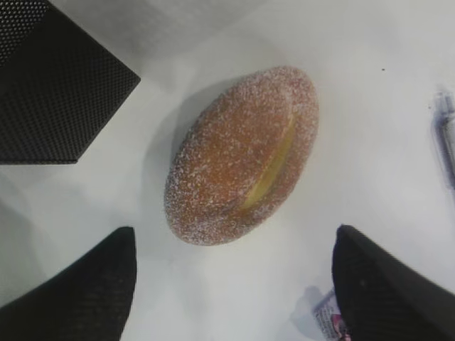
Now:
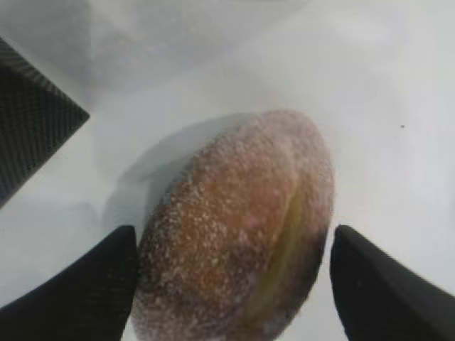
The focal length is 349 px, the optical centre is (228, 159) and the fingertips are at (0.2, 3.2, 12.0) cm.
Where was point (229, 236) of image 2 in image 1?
[241, 149]
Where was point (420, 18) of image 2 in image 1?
out of view
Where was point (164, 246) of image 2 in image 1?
[198, 150]
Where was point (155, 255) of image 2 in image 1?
[191, 156]
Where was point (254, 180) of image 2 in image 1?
[262, 113]
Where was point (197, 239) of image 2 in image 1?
[220, 148]
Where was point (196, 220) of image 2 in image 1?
[221, 136]
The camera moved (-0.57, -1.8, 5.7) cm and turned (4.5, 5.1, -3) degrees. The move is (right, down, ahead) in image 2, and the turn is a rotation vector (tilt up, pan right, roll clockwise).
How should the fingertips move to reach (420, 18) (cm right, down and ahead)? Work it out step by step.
Match in image 1: out of view, so can't triangulate
Estimated depth: about 18.1 cm
Right of the camera = (x - centre x) * depth / focal length = (420 - 228) * 18.1 / 349 = 10.0 cm
Down from the camera = (y - centre y) * depth / focal length = (18 - 159) * 18.1 / 349 = -7.3 cm
From the fingertips = (right, down, depth) - fingertips = (10.0, -7.3, 18.1) - (0.2, 3.2, 12.0) = (9.8, -10.5, 6.1) cm
Would the fingertips close on that exact spot? no
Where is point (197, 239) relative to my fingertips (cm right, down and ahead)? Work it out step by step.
Match in image 1: (220, 148)
Lens distortion: small
With the camera's turn undone = (220, 148) rotated by (-4.5, -5.1, 3) degrees = (189, 174)
Disparity in y = 174 - 239 = -65 px
Pixels from centre = 174 - 159 = 15 px
Depth = (focal length * move down - pixels from centre * move ahead) / disparity = (349 * (-1.8) - 15 * 5.7) / (-65) = (-628.2 - 85.5) / (-65) = -713.7 / (-65) = 11.0 cm
Right of the camera = (x - centre x) * depth / focal length = (197 - 228) * 11.0 / 349 = -1.0 cm
Down from the camera = (y - centre y) * depth / focal length = (239 - 159) * 11.0 / 349 = 2.5 cm
From the fingertips = (right, down, depth) - fingertips = (-1.0, 2.5, 11.0) - (0.2, 3.2, 12.0) = (-1.2, -0.7, -1.0) cm
Would the fingertips close on that exact spot? yes
